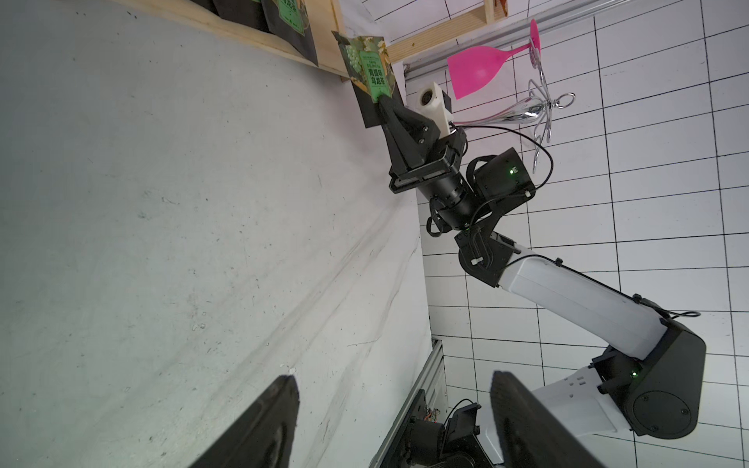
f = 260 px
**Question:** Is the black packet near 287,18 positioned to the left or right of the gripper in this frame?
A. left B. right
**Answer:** A

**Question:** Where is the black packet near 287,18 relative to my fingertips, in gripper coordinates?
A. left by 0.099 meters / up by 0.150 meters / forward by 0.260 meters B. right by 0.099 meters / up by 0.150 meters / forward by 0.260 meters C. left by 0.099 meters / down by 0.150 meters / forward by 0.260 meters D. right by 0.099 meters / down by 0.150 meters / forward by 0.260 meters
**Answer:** A

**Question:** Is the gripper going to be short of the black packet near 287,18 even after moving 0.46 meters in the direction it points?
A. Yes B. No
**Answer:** B

